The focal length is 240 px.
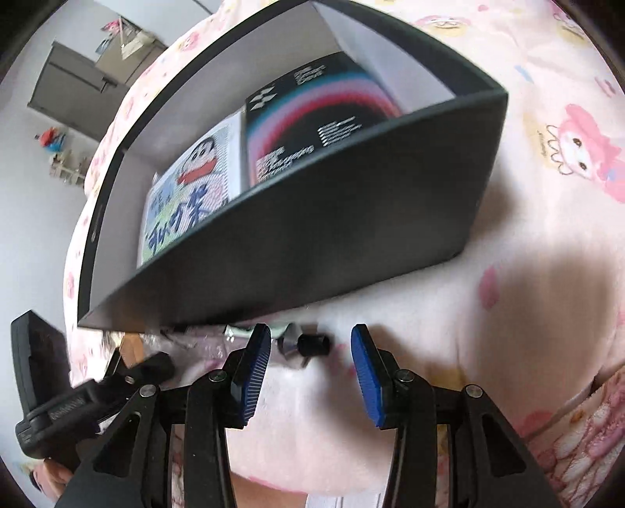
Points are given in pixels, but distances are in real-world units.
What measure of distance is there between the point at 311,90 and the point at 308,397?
20.1 cm

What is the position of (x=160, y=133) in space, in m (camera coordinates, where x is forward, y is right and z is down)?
(0.215, -0.179, -0.161)

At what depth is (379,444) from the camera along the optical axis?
95mm

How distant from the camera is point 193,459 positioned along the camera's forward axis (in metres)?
0.040

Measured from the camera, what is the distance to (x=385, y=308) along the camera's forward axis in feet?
0.395

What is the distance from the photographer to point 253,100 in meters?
0.168

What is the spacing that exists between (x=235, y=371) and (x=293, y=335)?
0.051 m

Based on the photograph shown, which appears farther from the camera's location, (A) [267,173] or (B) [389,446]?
(A) [267,173]

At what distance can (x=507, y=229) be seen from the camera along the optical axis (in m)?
0.090

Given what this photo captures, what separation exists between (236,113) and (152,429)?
238mm

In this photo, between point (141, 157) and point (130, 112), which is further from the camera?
point (130, 112)

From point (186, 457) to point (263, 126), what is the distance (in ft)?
0.614

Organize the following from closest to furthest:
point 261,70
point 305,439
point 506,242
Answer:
1. point 506,242
2. point 305,439
3. point 261,70

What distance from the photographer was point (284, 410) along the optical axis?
4.97 inches

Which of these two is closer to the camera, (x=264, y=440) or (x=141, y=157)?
(x=264, y=440)

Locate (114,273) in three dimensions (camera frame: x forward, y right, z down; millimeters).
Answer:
(199, -212, 7)

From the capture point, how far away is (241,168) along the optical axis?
153mm

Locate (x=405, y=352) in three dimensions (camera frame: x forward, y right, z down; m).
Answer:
(0.109, 0.048, 0.043)

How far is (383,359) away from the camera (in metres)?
0.089

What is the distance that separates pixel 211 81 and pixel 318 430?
0.997ft

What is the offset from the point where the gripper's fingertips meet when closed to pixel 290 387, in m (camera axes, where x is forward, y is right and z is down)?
(0.001, -0.012, 0.035)

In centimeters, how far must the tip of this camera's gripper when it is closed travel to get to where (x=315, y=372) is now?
2.4

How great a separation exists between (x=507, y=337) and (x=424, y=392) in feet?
0.188

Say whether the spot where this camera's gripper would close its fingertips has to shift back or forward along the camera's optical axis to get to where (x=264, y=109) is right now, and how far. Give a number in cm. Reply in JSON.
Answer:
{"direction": "forward", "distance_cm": 2.7}

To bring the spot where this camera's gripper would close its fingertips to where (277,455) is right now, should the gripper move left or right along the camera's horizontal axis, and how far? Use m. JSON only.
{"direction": "left", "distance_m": 0.021}

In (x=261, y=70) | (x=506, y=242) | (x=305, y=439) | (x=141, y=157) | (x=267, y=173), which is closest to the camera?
(x=506, y=242)

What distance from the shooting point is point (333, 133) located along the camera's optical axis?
121 mm
